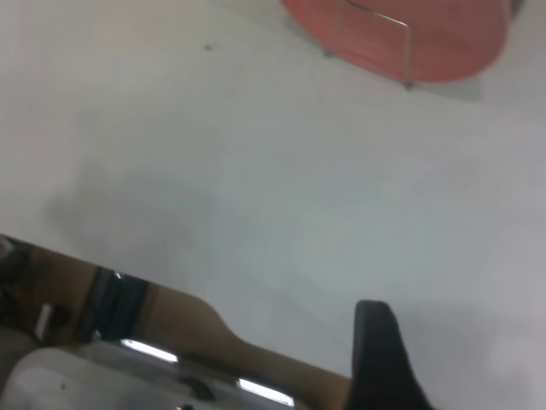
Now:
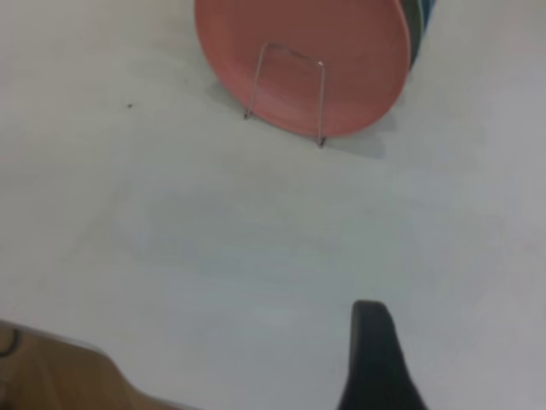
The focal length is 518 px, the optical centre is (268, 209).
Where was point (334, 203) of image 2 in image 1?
[417, 159]
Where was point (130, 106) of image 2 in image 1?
[208, 48]
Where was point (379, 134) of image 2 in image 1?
[477, 71]
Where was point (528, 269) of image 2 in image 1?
out of view
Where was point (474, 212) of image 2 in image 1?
out of view
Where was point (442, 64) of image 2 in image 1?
out of view
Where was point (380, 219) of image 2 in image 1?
[465, 177]
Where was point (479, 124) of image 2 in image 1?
out of view
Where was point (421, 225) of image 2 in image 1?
[510, 185]
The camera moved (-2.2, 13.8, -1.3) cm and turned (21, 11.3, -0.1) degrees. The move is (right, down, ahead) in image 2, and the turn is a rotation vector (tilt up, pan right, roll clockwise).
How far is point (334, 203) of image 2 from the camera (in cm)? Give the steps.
Same point in image 1: (417, 159)
Lens distortion: small
Corrected for the turn = (417, 159) rotated by (-21, -11.3, 0.1) degrees = (313, 352)
Shift in y = 352 - 203 = 149 px
Pixels from centre = 352 - 209 = 143 px
Depth = (focal length * move down - pixels from centre * move ahead) / shift = (518 * 13.8 - 143 * (-1.3)) / 149 = (7148.4 - (-185.9)) / 149 = 7334.3 / 149 = 49.2 cm
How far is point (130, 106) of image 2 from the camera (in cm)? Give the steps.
Same point in image 1: (208, 48)
Lens distortion: small
Corrected for the turn = (208, 48) rotated by (-21, -11.3, 0.1) degrees = (105, 241)
Shift in y = 241 - 106 = 135 px
Pixels from centre = 241 - 209 = 32 px
Depth = (focal length * move down - pixels from centre * move ahead) / shift = (518 * 13.8 - 32 * (-1.3)) / 135 = (7148.4 - (-41.6)) / 135 = 7190 / 135 = 53.3 cm
